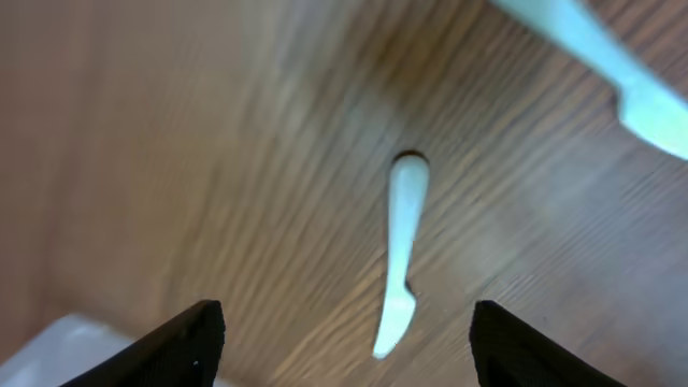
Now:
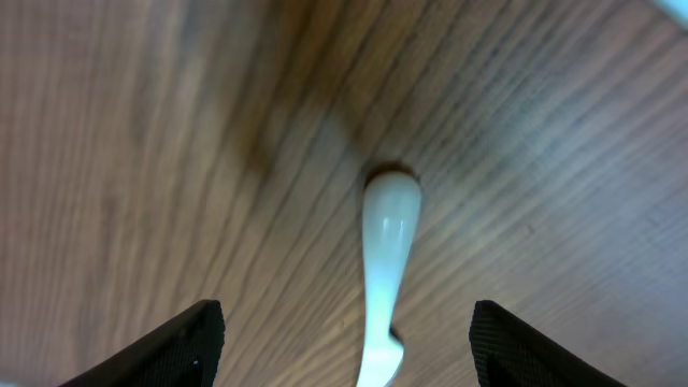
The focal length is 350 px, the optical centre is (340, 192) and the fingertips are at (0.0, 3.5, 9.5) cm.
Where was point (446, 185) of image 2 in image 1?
[447, 166]
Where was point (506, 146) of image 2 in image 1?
[487, 139]
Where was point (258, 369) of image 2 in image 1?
[299, 320]
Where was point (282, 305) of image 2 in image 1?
[324, 261]
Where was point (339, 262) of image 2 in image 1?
[371, 224]
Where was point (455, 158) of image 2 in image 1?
[453, 147]
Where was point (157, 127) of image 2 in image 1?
[259, 119]
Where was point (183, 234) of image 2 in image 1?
[262, 199]
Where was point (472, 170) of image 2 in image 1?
[465, 155]
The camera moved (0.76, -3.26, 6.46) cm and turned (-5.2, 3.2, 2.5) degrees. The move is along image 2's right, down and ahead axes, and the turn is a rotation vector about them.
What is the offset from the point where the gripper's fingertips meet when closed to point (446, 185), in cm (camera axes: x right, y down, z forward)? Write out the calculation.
Same point in image 1: (447, 166)
Lens distortion: small
Corrected for the turn = (447, 166) rotated by (5.2, -3.2, -2.5) degrees = (425, 130)
Disparity in y = 130 - 185 = -55 px
Pixels from centre = 130 - 192 = -62 px
Depth = (focal length * move down - pixels from centre * move ahead) / disparity = (350 * (-3.26) - (-62) * 6.46) / (-55) = (-1141 - (-400.52)) / (-55) = -740.48 / (-55) = 13.5 cm
Right of the camera = (x - centre x) * depth / focal length = (446 - 340) * 13.5 / 350 = 4.1 cm
Down from the camera = (y - centre y) * depth / focal length = (185 - 192) * 13.5 / 350 = -0.3 cm
Offset = (right, down, depth) - fingertips = (4.1, -0.3, 13.5) - (0.0, 3.5, 9.5) = (4.1, -3.8, 4.0) cm
Between the fingers? no
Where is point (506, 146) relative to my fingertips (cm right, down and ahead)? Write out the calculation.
Same point in image 1: (487, 139)
Lens distortion: small
Corrected for the turn = (487, 139) rotated by (5.2, -3.2, -2.5) degrees = (464, 101)
Disparity in y = 101 - 146 = -45 px
Pixels from centre = 101 - 192 = -91 px
Depth = (focal length * move down - pixels from centre * move ahead) / disparity = (350 * (-3.26) - (-91) * 6.46) / (-45) = (-1141 - (-587.86)) / (-45) = -553.14 / (-45) = 12.3 cm
Right of the camera = (x - centre x) * depth / focal length = (506 - 340) * 12.3 / 350 = 5.8 cm
Down from the camera = (y - centre y) * depth / focal length = (146 - 192) * 12.3 / 350 = -1.6 cm
Offset = (right, down, depth) - fingertips = (5.8, -1.6, 12.3) - (0.0, 3.5, 9.5) = (5.8, -5.1, 2.8) cm
Between the fingers? no
